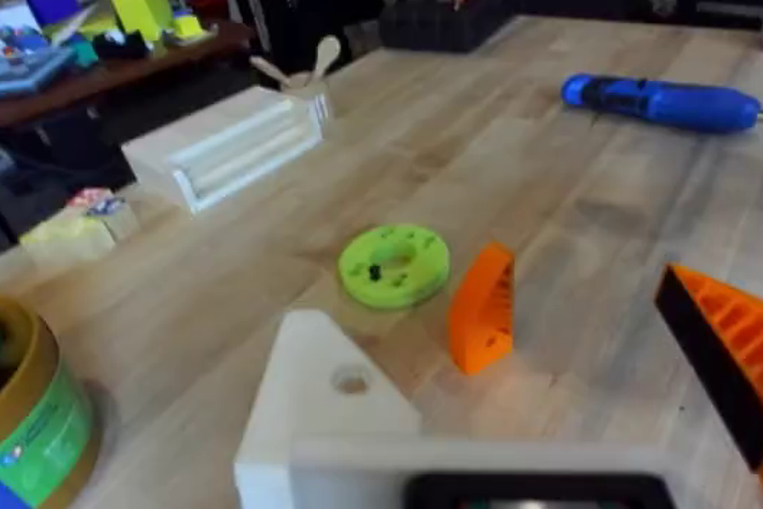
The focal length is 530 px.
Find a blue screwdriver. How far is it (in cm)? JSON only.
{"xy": [661, 101], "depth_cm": 56.9}
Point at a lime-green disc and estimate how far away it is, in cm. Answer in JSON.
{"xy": [395, 263], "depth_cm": 44.6}
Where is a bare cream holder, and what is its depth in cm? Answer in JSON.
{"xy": [322, 401], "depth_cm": 10.3}
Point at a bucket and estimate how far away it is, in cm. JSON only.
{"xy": [25, 424], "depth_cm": 26.7}
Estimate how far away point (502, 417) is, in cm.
32.8
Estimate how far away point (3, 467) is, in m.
0.261
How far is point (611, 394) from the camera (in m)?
0.334
